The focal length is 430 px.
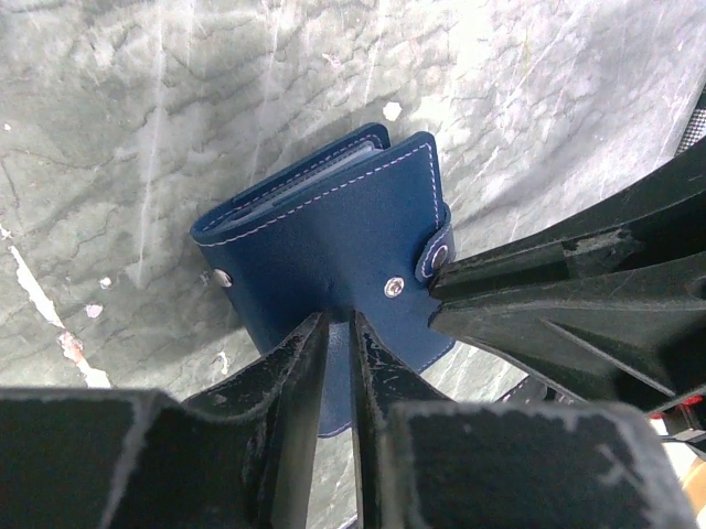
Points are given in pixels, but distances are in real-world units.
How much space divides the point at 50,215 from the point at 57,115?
2.4 cm

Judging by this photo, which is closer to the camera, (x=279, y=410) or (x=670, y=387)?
(x=279, y=410)

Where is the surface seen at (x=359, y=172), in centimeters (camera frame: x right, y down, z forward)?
(0.2, -2.8, 12.8)

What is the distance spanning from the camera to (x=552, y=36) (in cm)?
18.2

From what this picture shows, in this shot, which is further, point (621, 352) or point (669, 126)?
point (669, 126)

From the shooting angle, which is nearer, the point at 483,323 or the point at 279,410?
the point at 279,410

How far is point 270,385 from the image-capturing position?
0.082 metres

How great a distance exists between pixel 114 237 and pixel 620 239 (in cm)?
15.3

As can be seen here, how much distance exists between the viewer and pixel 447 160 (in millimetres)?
176

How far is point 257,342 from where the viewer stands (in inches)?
5.56

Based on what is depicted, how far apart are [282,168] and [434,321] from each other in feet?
0.242

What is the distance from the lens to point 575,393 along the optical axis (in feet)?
0.506

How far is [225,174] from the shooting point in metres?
0.124

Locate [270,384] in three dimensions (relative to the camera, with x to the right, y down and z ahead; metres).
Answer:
(-0.016, 0.022, 0.083)

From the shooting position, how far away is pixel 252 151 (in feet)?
0.411

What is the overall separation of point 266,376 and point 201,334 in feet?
0.206

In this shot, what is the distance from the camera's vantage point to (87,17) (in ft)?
0.300

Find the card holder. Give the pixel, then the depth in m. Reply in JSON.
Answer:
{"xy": [331, 237], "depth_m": 0.133}
